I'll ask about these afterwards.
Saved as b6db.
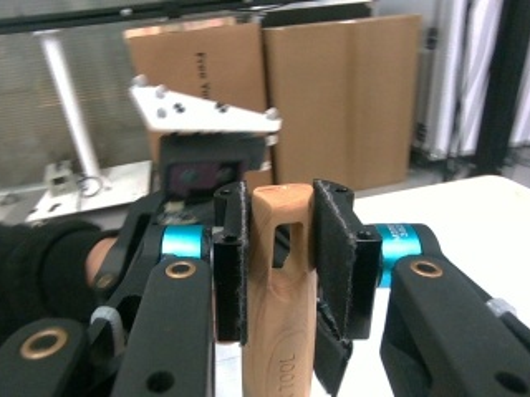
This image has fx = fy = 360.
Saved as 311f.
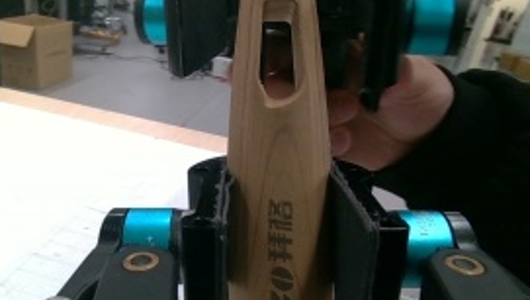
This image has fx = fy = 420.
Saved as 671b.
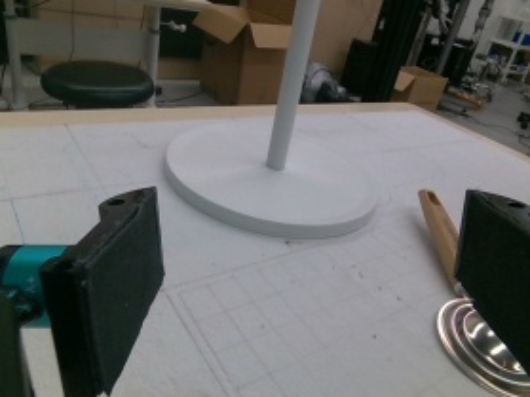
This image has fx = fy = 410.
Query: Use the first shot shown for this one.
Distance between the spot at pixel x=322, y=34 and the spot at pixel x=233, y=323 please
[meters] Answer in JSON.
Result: {"answer_m": 1.760}
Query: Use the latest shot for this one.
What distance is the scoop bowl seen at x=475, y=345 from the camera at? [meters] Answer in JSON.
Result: {"answer_m": 0.249}
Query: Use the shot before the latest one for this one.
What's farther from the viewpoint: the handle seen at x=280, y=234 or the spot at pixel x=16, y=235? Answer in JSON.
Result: {"answer": "spot at pixel x=16, y=235"}
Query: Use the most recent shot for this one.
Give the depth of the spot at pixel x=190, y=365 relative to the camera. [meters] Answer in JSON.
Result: {"answer_m": 0.208}
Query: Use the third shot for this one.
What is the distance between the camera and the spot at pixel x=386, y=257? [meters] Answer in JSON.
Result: {"answer_m": 0.323}
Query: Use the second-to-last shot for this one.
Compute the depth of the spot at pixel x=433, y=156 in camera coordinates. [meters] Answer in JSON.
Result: {"answer_m": 0.251}
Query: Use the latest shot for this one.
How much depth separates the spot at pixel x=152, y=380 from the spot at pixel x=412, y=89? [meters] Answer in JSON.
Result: {"answer_m": 2.346}
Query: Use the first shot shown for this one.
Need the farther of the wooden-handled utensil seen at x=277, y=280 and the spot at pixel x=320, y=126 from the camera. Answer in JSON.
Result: {"answer": "spot at pixel x=320, y=126"}
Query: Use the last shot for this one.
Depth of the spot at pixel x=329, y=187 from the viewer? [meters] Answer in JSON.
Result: {"answer_m": 0.387}
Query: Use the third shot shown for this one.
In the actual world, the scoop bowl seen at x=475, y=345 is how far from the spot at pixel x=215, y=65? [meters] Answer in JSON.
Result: {"answer_m": 2.385}
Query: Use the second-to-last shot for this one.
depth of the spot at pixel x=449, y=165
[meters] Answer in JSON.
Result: {"answer_m": 0.254}
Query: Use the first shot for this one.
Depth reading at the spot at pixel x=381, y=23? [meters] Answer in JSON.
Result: {"answer_m": 1.730}
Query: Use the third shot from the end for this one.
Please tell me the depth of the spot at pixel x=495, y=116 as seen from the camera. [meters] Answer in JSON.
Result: {"answer_m": 1.306}
